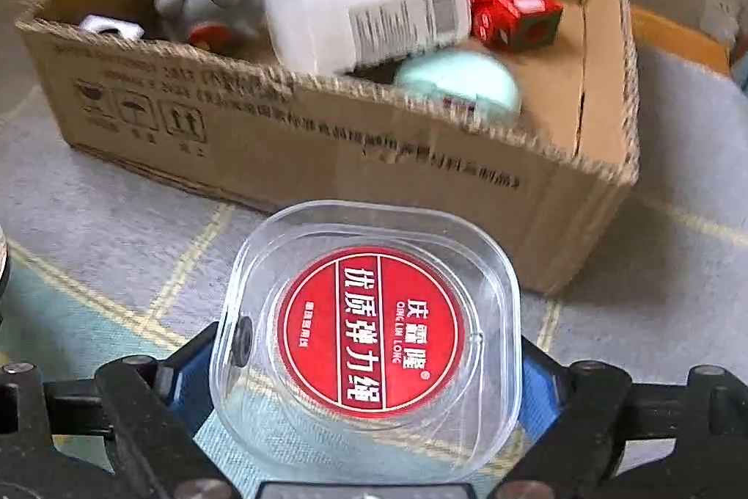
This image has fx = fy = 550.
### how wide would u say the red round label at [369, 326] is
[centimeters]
about 3.9 centimeters

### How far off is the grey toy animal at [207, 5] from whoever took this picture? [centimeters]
about 25.1 centimeters

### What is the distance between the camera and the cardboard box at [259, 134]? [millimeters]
about 198 millimeters

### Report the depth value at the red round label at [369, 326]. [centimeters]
about 11.3 centimeters

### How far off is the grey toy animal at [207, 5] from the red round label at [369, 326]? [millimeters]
about 203 millimeters

